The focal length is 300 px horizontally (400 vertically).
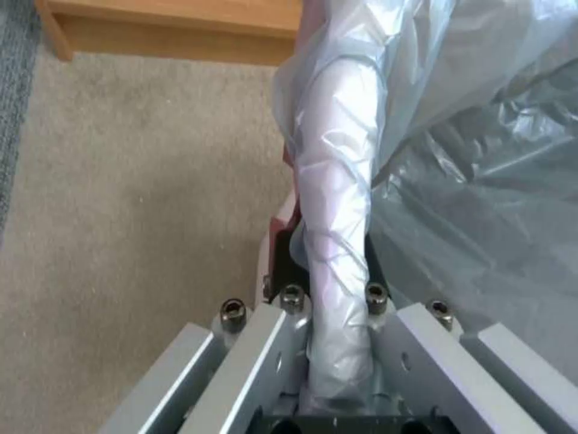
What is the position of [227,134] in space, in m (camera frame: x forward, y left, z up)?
(0.432, 0.091, 0.092)

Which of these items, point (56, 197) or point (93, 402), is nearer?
point (93, 402)

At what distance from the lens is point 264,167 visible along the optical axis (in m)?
0.432

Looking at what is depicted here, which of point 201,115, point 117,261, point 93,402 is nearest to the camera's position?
point 93,402

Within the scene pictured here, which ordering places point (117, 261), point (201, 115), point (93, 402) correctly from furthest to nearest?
point (201, 115)
point (117, 261)
point (93, 402)

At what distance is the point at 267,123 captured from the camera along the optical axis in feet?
1.485

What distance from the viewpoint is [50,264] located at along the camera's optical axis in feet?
1.076

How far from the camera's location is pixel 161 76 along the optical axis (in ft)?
1.415

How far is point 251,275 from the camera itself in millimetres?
375

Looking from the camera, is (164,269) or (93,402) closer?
(93,402)

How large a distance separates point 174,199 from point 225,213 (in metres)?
0.067

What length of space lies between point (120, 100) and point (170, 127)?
0.072 meters

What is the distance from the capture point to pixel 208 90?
0.444 m

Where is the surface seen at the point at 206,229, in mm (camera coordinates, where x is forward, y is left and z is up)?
(382, 109, -12)

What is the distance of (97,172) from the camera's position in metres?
0.370

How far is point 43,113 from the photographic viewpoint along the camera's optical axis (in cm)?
37.5

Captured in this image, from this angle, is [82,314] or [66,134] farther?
[66,134]

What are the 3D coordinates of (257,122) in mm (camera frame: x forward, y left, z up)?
(449, 50, 108)

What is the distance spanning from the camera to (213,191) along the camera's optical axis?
0.400 m

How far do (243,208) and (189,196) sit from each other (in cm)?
7.2

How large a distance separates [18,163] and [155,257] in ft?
0.609

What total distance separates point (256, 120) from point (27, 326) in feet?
1.085

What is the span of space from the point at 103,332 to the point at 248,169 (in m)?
0.230
